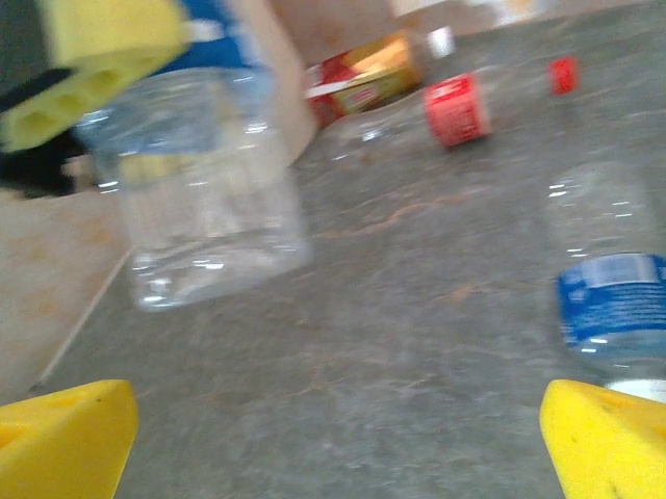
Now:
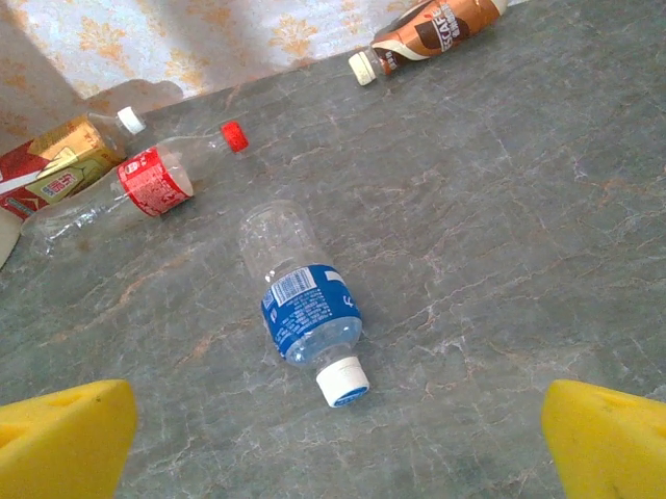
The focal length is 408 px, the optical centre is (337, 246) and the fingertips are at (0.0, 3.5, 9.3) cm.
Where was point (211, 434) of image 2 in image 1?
[451, 380]
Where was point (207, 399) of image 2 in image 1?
[455, 345]
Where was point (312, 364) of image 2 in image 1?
[606, 366]
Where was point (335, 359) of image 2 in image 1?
[653, 376]
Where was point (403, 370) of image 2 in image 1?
out of view
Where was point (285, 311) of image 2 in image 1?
[601, 296]
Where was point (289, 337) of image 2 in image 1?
[596, 326]
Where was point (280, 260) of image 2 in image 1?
[602, 235]
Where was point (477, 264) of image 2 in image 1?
out of view
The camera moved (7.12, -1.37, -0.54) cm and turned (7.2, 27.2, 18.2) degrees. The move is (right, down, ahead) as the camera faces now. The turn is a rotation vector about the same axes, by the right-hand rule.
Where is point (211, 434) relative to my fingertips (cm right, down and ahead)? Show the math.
Same point in image 1: (451, 380)
Lens distortion: small
Without the rotation = (451, 380) rotated by (-7.2, -27.2, -18.2) degrees = (302, 420)
Shift in x = 302 - 211 = 91 px
Pixels from centre = 302 - 337 = -35 px
Depth = (focal length * move right - pixels from centre * move ahead) / shift = (408 * 7.12 - (-35) * (-0.54)) / 91 = (2904.96 - 18.9) / 91 = 2886.06 / 91 = 31.7 cm
Right of the camera = (x - centre x) * depth / focal length = (211 - 337) * 31.7 / 408 = -9.8 cm
Down from the camera = (y - centre y) * depth / focal length = (434 - 246) * 31.7 / 408 = 14.6 cm
Offset = (right, down, depth) - fingertips = (-9.8, 14.6, 31.7) - (0.0, 3.5, 9.3) = (-9.8, 11.1, 22.4) cm
If I closed now, would that point be between the fingertips? no
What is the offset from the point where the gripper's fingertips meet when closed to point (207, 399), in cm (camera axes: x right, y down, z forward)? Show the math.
Same point in image 1: (455, 345)
Lens distortion: small
Without the rotation = (455, 345) rotated by (-7.2, -27.2, -18.2) degrees = (294, 385)
Shift in x = 294 - 207 = 87 px
Pixels from centre = 294 - 337 = -43 px
Depth = (focal length * move right - pixels from centre * move ahead) / shift = (408 * 7.12 - (-43) * (-0.54)) / 87 = (2904.96 - 23.22) / 87 = 2881.74 / 87 = 33.1 cm
Right of the camera: about -10.6 cm
Down from the camera: about 12.6 cm
Offset = (right, down, depth) - fingertips = (-10.6, 12.6, 33.1) - (0.0, 3.5, 9.3) = (-10.6, 9.1, 23.8) cm
If I closed now, would that point be between the fingertips? no
